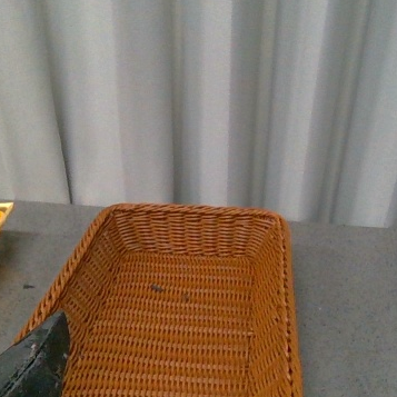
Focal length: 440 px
lateral correction for the brown basket near (278, 396): Right.
approach-axis distance from the fingertips to the brown basket near (278, 396): 16.1cm.
TCP vertical move in camera frame for the brown basket near (278, 396): Down.
